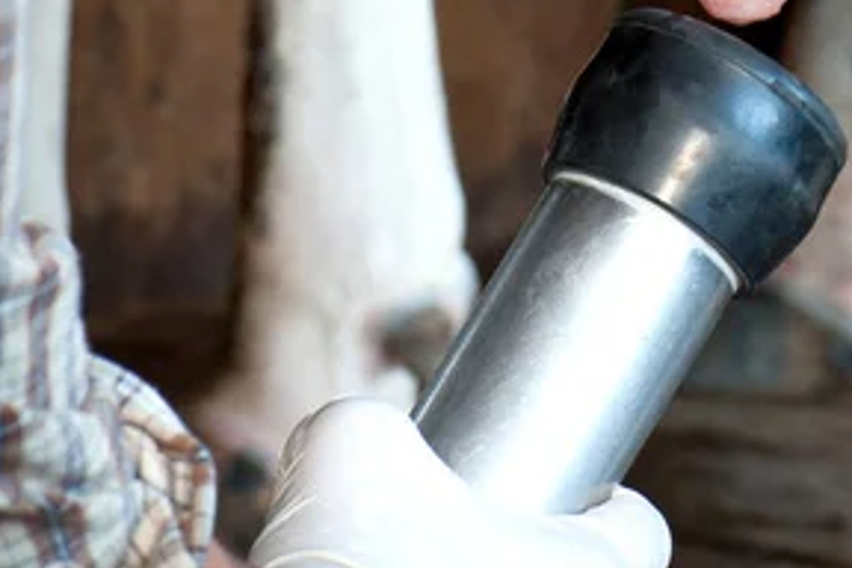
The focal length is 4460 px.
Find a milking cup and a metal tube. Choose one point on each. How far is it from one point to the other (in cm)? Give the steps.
Milking cup: at (628, 258), depth ≈ 93.0 cm
Metal tube: at (575, 347), depth ≈ 92.8 cm
Gap across the image ≈ 2.1 cm
Depth gap = 93.0 - 92.8 = 0.2 cm
Total distance = sqrt(gap across the image^2 + depth gap^2) = sqrt(2.1^2 + 0.2^2) = 2.1 cm
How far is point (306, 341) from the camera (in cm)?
126.3
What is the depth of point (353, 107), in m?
1.284
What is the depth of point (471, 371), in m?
0.932
